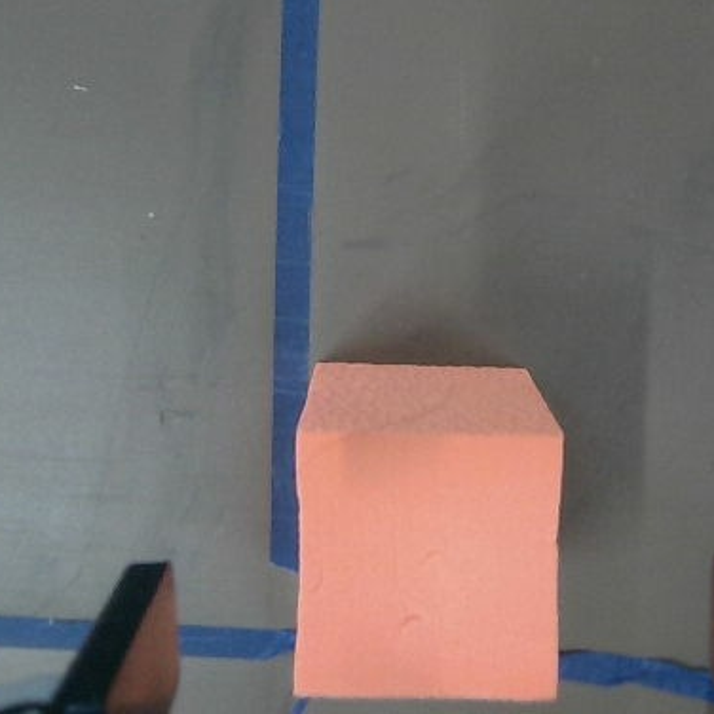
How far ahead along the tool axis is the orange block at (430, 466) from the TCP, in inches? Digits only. 1.3
